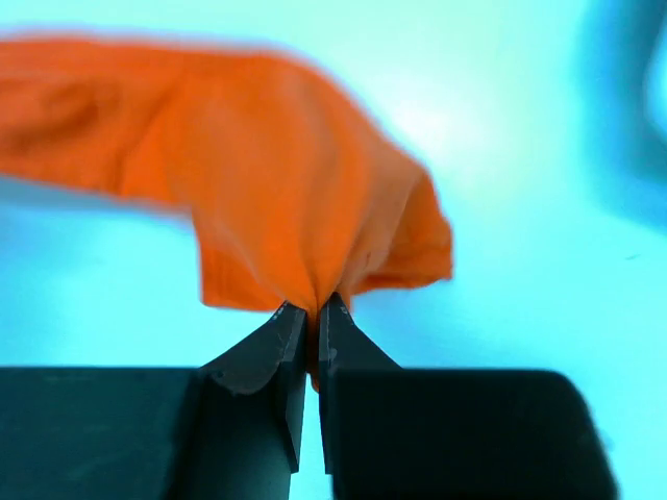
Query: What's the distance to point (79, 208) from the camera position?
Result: The distance between the lens and point (79, 208) is 39.3 centimeters.
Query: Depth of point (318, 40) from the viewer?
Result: Along the camera's viewing axis, point (318, 40) is 32.7 centimeters out.
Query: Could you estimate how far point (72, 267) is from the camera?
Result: The distance from the camera to point (72, 267) is 40.1 centimeters.
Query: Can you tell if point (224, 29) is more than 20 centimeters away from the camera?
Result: Yes
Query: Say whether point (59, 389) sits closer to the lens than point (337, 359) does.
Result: Yes
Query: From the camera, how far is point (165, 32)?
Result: The estimated depth of point (165, 32) from the camera is 35.8 centimeters.
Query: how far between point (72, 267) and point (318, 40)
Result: A string stretched from point (72, 267) to point (318, 40) would measure 31.8 centimeters.
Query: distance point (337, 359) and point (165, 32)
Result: The distance of point (337, 359) from point (165, 32) is about 38.1 centimeters.
